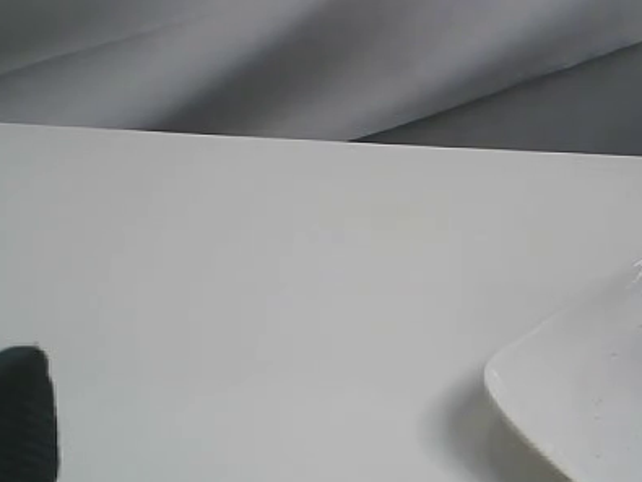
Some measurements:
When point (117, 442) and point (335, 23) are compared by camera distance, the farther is point (335, 23).
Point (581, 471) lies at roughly 34.6 cm from the camera.
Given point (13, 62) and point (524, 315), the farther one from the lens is point (13, 62).
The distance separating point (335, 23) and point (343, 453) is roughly 44.0 cm.
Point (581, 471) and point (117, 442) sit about 20.2 cm from each other.
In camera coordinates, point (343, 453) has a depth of 35.7 cm.
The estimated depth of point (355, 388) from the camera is 39.2 cm.
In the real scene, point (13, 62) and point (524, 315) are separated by 50.6 cm, point to point.
